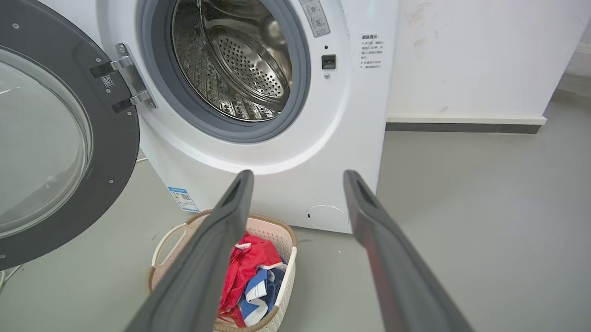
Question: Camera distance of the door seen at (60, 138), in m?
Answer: 0.388 metres.

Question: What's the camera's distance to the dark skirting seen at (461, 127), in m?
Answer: 0.946 metres.

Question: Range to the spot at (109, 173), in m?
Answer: 0.466 metres.

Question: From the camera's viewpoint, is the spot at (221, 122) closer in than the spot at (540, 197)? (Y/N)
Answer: Y.

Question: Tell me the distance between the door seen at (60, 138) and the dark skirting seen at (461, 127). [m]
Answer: 1.262 metres.

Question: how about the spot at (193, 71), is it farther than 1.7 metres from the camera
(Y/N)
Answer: N.

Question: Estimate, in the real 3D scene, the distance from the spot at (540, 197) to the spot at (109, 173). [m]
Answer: 1.162 metres.

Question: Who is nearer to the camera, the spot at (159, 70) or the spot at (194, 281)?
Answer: The spot at (194, 281).

